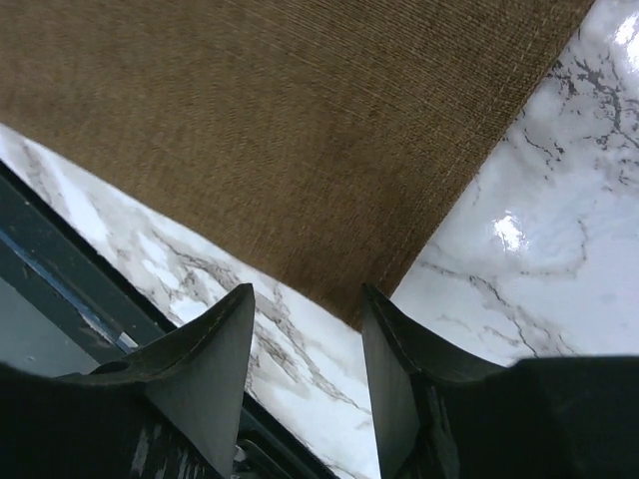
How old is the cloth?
I can't tell the cloth's age from this photo.
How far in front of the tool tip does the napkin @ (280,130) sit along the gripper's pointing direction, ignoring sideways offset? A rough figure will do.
5 cm
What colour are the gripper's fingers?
Black
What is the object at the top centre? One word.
Cloth
